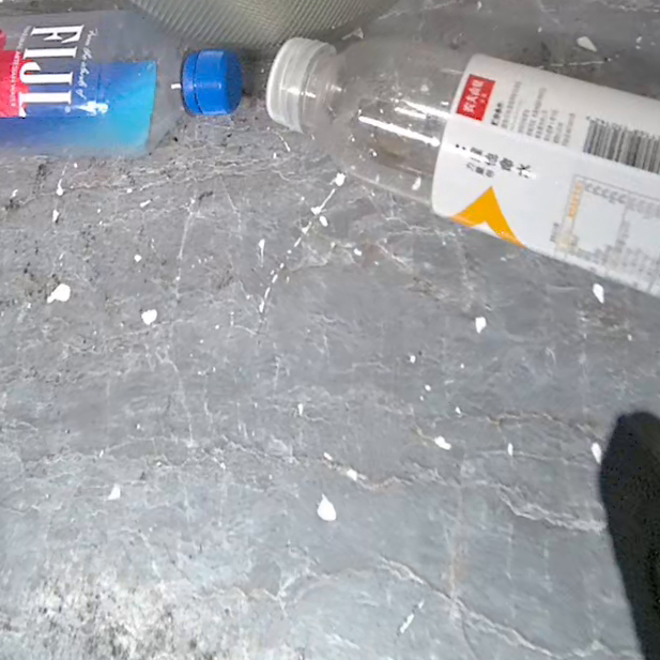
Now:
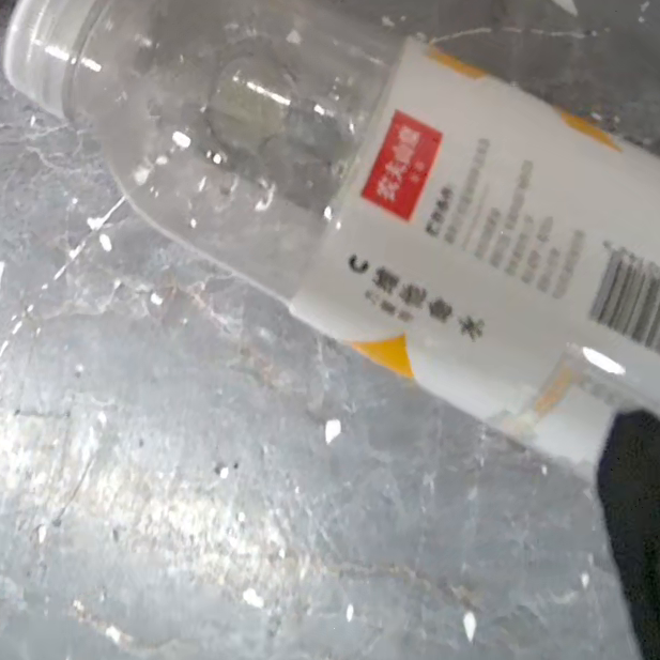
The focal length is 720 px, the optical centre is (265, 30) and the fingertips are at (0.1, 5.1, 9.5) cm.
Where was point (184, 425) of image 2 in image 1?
[384, 329]
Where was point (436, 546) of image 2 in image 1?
[563, 397]
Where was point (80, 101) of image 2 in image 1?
[308, 118]
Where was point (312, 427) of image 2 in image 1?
[467, 323]
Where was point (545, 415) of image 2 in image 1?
[575, 217]
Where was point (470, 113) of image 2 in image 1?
[509, 72]
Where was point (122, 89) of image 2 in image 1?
[329, 106]
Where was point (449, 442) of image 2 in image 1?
[560, 324]
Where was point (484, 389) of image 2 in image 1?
[540, 209]
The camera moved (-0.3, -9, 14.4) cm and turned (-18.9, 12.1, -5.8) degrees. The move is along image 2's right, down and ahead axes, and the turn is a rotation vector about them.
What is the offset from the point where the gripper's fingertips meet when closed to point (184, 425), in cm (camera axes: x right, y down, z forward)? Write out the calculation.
Match in image 1: (384, 329)
Lens distortion: small
Corrected for the turn = (384, 329) rotated by (18.9, -12.1, 5.8) degrees = (210, 76)
Disparity in y = 76 - 425 = -349 px
Pixels from centre = 76 - 30 = 46 px
Depth = (focal length * move down - pixels from centre * move ahead) / disparity = (720 * (-9) - 46 * 14.4) / (-349) = (-6480 - 662.4) / (-349) = -7142.4 / (-349) = 20.5 cm
Right of the camera: about -2.3 cm
Down from the camera: about 10.5 cm
Offset = (right, down, depth) - fingertips = (-2.3, 10.5, 20.5) - (0.1, 5.1, 9.5) = (-2.4, 5.4, 11.0) cm
Would the fingertips close on that exact spot? no
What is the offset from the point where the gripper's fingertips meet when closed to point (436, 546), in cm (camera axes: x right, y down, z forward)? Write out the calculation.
Match in image 1: (563, 397)
Lens distortion: small
Corrected for the turn = (563, 397) rotated by (18.9, -12.1, 5.8) degrees = (354, 137)
Disparity in y = 137 - 546 = -409 px
Pixels from centre = 137 - 30 = 107 px
Depth = (focal length * move down - pixels from centre * move ahead) / disparity = (720 * (-9) - 107 * 14.4) / (-409) = (-6480 - 1540.8) / (-409) = -8020.8 / (-409) = 19.6 cm
Right of the camera: about 4.7 cm
Down from the camera: about 13.1 cm
Offset = (right, down, depth) - fingertips = (4.7, 13.1, 19.6) - (0.1, 5.1, 9.5) = (4.6, 8.0, 10.1) cm
Would the fingertips close on that exact spot? no
